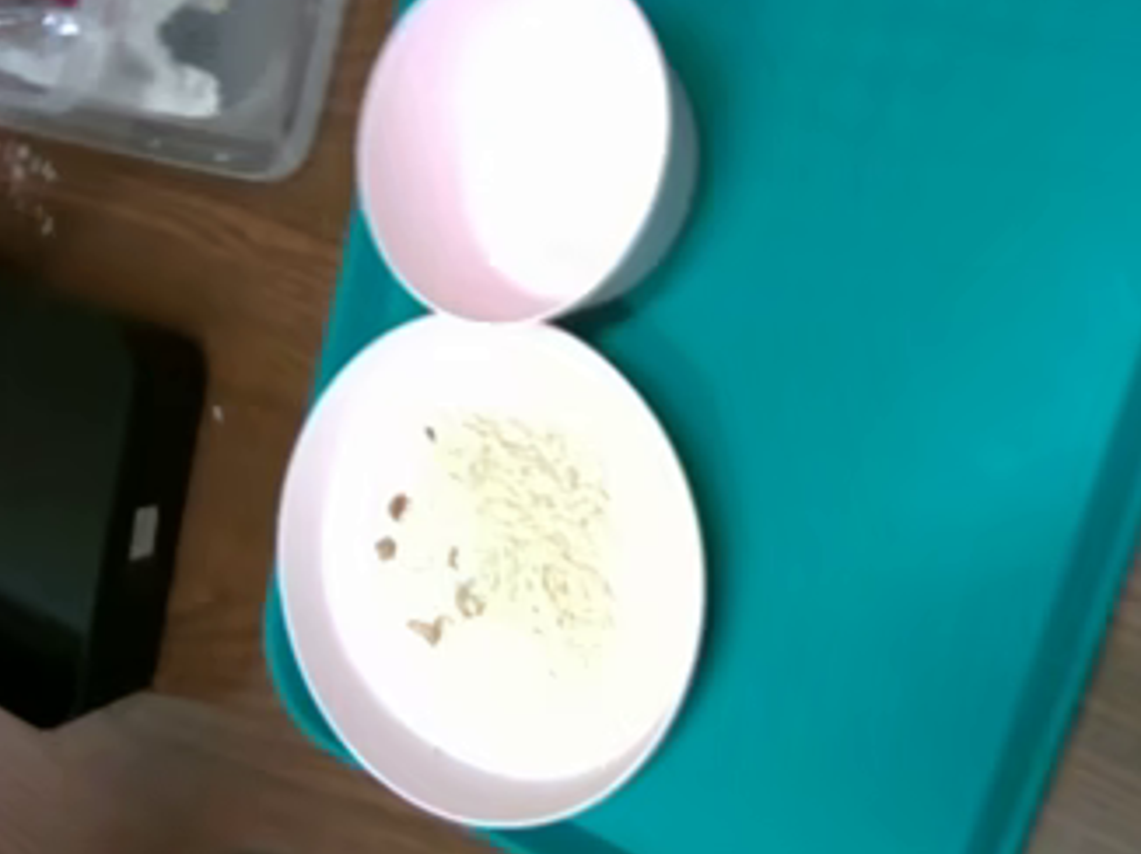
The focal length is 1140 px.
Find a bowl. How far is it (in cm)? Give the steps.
Pixel: (484, 474)
Opposite edges: (467, 820), (514, 325)
Apparent span = sqrt((514 - 467)**2 + (820 - 325)**2) = 497 px
Actual span ~ 18.0 cm
Distance = focal length * actual span / apparent span = 1140 * 18.0 / 497 = 41.3 cm
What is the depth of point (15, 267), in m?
0.542
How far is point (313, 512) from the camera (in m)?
0.443
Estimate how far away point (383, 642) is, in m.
0.444
